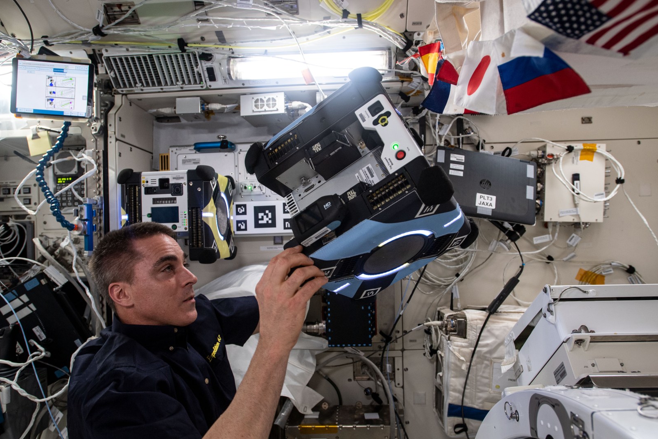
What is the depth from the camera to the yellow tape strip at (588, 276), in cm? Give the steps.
Opposite edges: (576, 274), (604, 282)
Real span parallel to the image plane ≈ 21.7 cm
Apparent span = √((604 − 576)² + (282 − 274)²) = 29 px
Focal length ≈ 340 px
Depth = focal length × real span ÷ apparent span = 340 × 21.7 ÷ 29 = 254.4 cm
